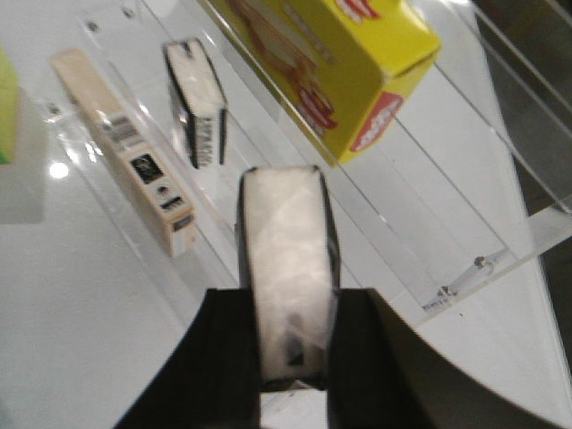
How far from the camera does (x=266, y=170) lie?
10.8cm

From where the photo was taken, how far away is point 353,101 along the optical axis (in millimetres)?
227

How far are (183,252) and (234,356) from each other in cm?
31.5

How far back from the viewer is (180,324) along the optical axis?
14.59 inches

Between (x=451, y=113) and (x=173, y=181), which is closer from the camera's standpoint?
(x=173, y=181)

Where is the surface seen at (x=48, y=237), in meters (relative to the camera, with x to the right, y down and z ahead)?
(-0.197, 0.019, 0.373)

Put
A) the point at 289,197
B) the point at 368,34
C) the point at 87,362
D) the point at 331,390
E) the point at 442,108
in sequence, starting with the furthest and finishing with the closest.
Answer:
the point at 442,108, the point at 87,362, the point at 368,34, the point at 289,197, the point at 331,390

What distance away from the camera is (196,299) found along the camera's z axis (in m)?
0.38

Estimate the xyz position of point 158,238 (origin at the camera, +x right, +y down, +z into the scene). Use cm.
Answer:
(-10.6, 2.0, 37.2)

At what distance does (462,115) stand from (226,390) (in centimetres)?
51.8

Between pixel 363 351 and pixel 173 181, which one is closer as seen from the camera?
pixel 363 351

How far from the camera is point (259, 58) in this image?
0.28 meters

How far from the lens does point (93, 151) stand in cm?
40.3

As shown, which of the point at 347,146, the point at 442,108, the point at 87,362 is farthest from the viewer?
the point at 442,108

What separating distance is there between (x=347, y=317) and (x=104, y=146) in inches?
11.78

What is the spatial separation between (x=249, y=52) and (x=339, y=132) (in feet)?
0.28

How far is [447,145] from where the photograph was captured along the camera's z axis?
50.4 cm

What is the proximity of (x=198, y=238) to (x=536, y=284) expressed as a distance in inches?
13.40

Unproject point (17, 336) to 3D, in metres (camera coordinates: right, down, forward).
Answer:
(-0.204, 0.092, 0.342)

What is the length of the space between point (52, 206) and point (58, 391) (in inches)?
5.86

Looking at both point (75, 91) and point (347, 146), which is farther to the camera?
point (75, 91)

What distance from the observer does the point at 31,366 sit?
0.34 metres

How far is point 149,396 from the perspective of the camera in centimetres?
7.8
